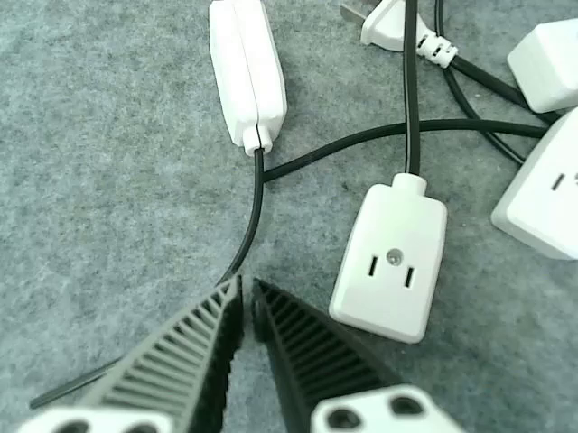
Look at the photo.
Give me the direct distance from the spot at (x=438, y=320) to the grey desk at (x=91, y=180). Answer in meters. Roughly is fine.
0.14 meters or so.

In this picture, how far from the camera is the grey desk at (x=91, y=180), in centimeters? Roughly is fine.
Maybe 16 centimeters.

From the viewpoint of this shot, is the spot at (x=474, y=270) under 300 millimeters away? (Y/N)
Y

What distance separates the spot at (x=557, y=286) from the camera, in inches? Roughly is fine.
The camera is 6 inches from the spot at (x=557, y=286).

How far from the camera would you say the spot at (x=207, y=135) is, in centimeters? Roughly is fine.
17 centimeters.

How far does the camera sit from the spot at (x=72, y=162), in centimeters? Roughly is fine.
The spot at (x=72, y=162) sits about 17 centimeters away.

